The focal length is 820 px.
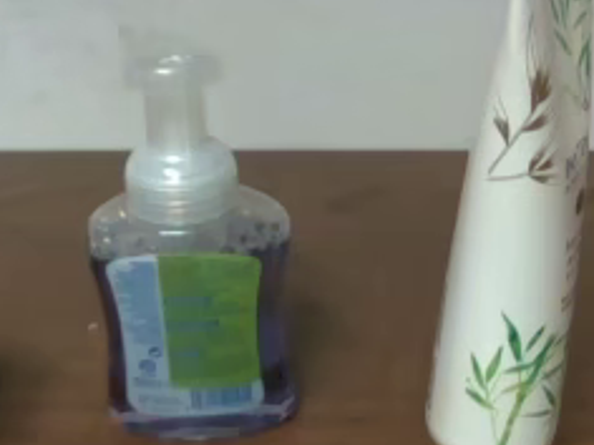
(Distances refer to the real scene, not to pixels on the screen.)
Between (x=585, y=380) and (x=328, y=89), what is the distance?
289 millimetres

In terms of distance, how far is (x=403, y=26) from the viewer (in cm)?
56.3

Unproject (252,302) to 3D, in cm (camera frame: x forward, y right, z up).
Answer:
(31.7, -1.7, -3.2)

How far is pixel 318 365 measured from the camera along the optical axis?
394 mm

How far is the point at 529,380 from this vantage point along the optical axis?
0.28m

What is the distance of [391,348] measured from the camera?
0.41 m

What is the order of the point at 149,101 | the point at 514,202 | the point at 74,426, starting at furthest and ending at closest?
the point at 74,426 → the point at 149,101 → the point at 514,202

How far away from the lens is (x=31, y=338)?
1.367ft

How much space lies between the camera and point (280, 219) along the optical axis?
1.051 feet

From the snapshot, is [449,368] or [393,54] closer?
[449,368]

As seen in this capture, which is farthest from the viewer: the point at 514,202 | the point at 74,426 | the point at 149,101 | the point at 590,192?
the point at 590,192

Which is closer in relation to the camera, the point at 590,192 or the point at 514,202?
the point at 514,202

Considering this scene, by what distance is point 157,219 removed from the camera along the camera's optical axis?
29.7 centimetres

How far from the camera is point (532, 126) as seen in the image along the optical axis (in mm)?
231

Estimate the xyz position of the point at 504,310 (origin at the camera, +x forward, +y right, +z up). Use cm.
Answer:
(26.4, 6.7, -2.9)

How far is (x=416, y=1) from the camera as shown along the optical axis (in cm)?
55.5

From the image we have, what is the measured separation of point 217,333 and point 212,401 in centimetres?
3.6

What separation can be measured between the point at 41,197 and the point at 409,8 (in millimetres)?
281

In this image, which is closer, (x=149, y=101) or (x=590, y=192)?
(x=149, y=101)

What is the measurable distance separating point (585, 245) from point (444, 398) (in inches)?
9.33

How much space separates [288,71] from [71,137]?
174 millimetres

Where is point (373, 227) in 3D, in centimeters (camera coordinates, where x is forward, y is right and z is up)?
(51.8, 4.8, -0.4)

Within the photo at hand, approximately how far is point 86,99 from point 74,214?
0.11m
